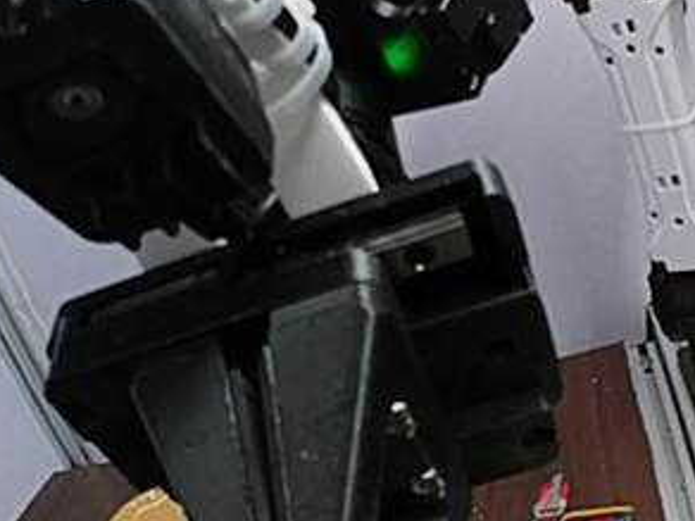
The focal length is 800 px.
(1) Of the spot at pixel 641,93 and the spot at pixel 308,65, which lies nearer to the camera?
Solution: The spot at pixel 308,65.
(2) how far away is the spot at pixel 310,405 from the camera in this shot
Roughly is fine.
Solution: 12 centimetres.
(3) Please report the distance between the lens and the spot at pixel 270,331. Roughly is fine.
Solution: 14 centimetres.
